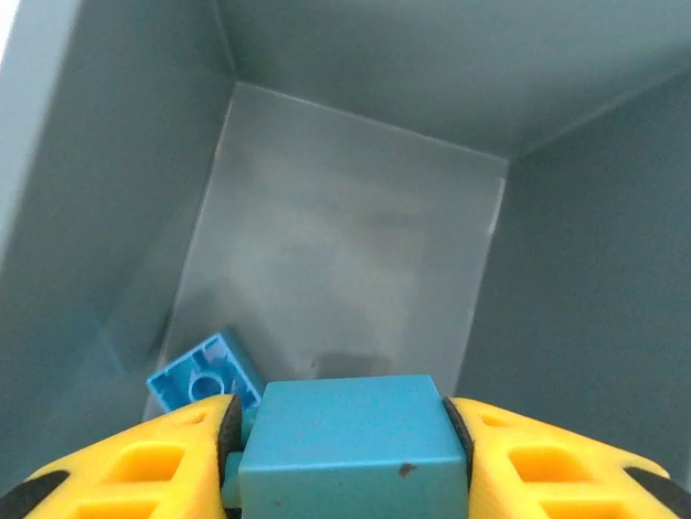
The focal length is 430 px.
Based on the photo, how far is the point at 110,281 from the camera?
11.4 centimetres

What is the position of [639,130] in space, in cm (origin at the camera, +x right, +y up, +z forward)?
(8.4, 3.7, 12.3)

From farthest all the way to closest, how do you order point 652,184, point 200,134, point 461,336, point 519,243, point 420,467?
point 461,336 > point 519,243 > point 200,134 > point 652,184 > point 420,467

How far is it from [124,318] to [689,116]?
0.532 ft

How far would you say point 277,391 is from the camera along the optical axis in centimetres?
8.8

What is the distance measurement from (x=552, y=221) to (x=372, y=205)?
0.073 m

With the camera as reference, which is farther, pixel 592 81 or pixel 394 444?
pixel 592 81

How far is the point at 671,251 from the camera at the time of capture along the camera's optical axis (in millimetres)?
103

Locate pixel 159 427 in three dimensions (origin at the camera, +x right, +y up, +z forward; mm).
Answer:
(-32, -29, 75)

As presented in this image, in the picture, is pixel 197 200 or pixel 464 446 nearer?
pixel 464 446

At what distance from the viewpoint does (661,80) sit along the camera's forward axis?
0.116 metres

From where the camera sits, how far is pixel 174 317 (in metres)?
0.180

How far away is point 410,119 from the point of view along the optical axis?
0.602 ft

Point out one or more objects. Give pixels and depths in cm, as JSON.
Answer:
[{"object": "grey-blue container", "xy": [359, 247], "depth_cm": 19.1}, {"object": "blue lego brick", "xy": [353, 441], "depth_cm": 7.0}]

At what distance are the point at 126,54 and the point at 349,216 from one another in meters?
0.113

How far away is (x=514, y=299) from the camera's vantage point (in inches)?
6.60

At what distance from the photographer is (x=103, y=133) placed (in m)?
0.091

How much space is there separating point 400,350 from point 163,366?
10.1 centimetres
